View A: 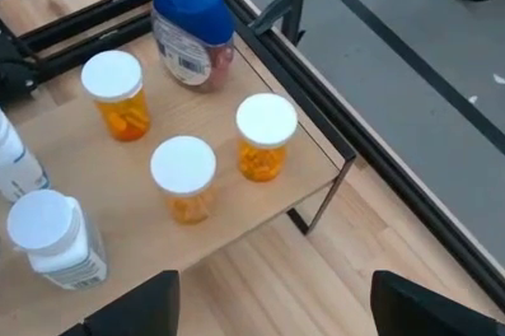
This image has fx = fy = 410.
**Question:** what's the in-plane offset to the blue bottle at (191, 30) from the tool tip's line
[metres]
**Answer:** 0.050 m left, 0.079 m up

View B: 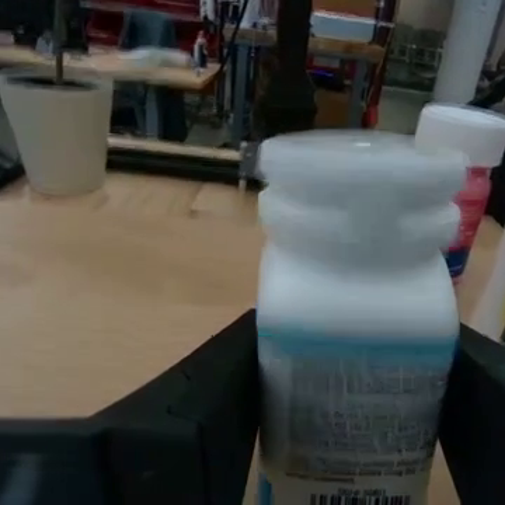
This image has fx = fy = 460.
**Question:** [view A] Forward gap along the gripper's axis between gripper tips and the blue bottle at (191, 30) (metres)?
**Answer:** 0.257 m

